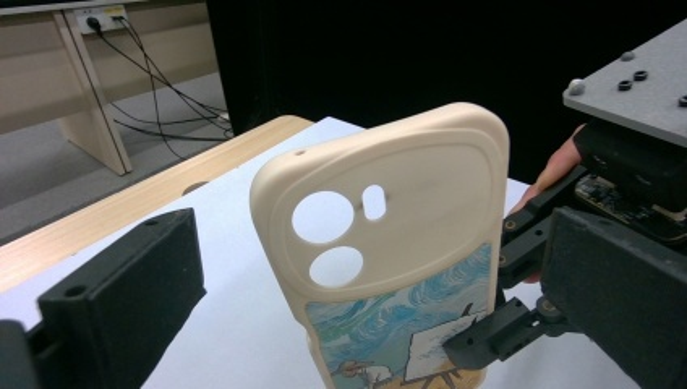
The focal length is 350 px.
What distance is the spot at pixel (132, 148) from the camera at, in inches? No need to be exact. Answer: Approx. 70 in
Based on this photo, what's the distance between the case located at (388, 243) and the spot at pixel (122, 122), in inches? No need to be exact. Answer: Approx. 90 in
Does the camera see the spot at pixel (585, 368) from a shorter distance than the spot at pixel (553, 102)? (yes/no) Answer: Yes
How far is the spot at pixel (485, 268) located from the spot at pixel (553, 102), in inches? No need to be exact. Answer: Approx. 35 in
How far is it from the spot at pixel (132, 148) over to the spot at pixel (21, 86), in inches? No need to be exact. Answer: Approx. 22 in
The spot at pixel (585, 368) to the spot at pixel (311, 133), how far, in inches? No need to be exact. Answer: Approx. 17 in
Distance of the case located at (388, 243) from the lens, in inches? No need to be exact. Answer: Approx. 5 in
